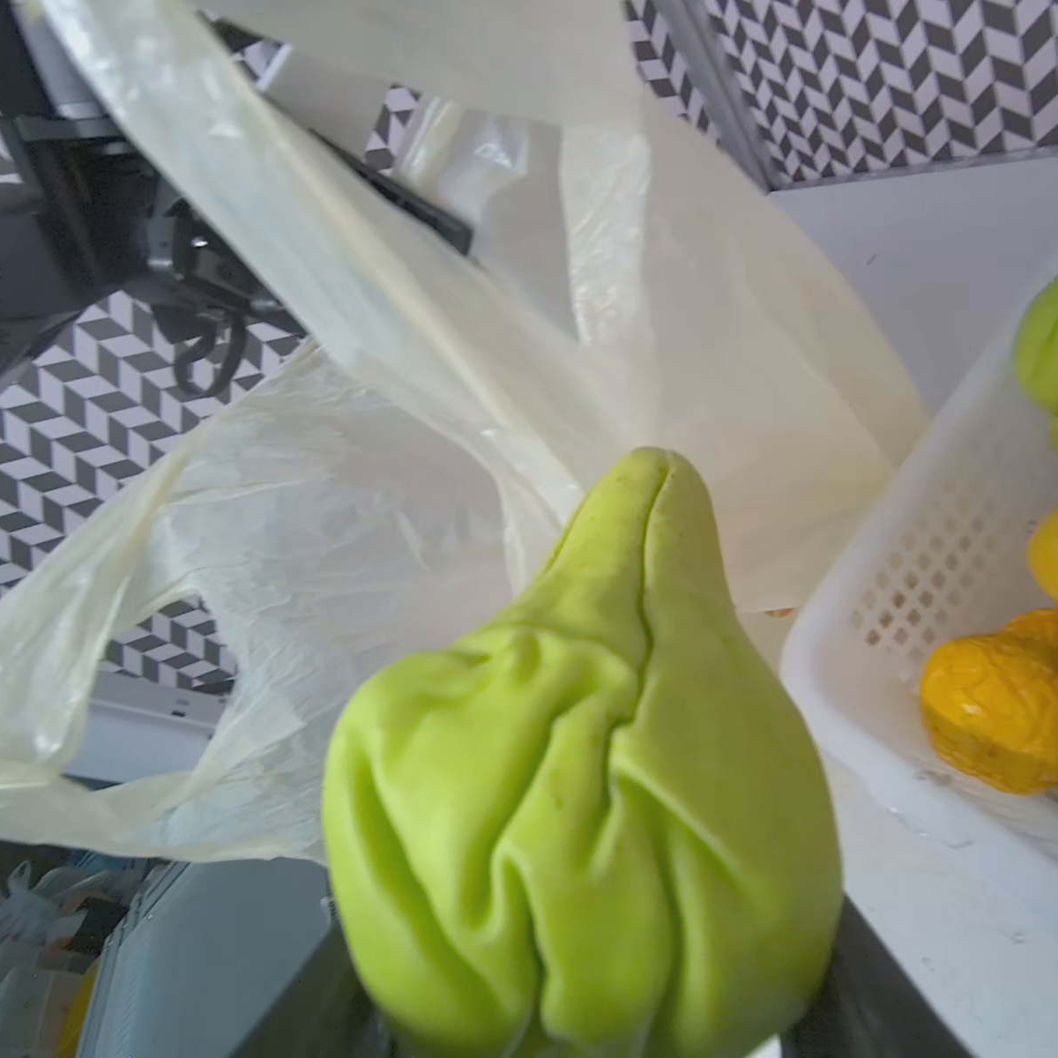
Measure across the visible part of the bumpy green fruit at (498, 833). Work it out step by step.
Real size ≈ 5.7 cm
Endpoints: (336, 902), (794, 709)
Apparent size = √((794 − 336)² + (902 − 709)²) = 497 px
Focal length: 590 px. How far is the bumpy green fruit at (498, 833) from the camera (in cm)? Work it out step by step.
Depth = focal length × real size ÷ apparent size = 590 × 5.7 ÷ 497 = 6.8 cm
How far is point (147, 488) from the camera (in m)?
0.201
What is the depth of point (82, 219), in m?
0.260
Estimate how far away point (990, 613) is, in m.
0.288
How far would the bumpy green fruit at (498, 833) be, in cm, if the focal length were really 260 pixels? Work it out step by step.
Depth = focal length × real size ÷ apparent size = 260 × 5.7 ÷ 497 = 3.0 cm
